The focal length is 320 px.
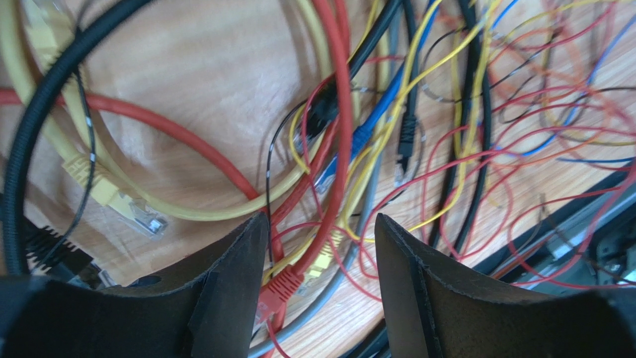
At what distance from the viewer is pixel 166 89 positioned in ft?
0.468

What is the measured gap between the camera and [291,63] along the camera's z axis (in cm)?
16.2

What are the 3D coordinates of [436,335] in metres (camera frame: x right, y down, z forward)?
(0.024, 0.033, 0.068)

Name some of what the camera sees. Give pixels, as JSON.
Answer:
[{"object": "red cable", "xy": [339, 112]}]

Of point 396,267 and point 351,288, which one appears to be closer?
point 396,267

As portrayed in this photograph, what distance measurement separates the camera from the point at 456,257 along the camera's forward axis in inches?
9.21

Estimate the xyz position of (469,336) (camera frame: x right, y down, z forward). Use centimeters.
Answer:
(2.5, 2.6, 5.4)

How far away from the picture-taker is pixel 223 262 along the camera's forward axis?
0.287ft

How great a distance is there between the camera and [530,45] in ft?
0.741

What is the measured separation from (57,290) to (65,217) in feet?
0.434

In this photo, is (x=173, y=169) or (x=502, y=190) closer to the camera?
(x=173, y=169)

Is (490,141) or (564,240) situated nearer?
(490,141)

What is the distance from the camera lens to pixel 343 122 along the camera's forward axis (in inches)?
6.34

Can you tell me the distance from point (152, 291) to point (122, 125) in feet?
0.346

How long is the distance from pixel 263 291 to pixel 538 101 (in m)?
0.239

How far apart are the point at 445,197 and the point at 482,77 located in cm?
8.0

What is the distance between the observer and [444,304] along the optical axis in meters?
0.064

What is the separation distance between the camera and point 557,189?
10.87 inches
